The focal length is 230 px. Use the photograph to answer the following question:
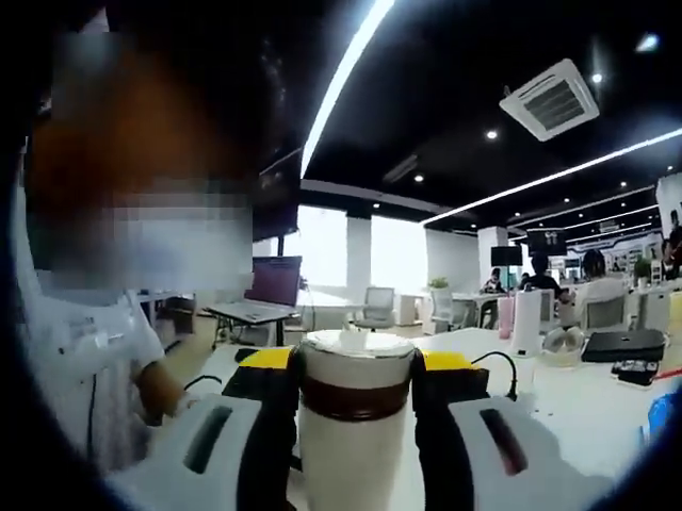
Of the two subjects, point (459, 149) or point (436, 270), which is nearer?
point (459, 149)

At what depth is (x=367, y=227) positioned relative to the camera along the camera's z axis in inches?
203.59

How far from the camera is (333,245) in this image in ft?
15.731

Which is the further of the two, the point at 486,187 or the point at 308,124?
the point at 486,187

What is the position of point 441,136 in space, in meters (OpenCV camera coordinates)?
(1.209, -1.522, 2.621)

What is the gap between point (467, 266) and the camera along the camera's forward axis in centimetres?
545.5

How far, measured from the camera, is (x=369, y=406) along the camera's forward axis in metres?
0.080

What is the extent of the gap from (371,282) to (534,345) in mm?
4413

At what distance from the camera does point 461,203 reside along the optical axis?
14.964ft

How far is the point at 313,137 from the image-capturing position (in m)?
2.374

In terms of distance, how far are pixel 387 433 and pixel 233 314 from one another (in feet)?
2.700

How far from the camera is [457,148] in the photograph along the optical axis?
2.797 metres

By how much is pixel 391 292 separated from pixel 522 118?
2.824 metres

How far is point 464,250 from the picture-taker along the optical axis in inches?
218.93

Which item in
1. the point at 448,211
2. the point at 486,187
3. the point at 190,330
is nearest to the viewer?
the point at 190,330

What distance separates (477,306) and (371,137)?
10.021ft

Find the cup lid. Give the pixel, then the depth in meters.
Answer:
(355, 368), 0.083 meters

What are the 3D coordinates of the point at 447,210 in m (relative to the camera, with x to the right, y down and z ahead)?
(2.081, -0.851, 4.621)
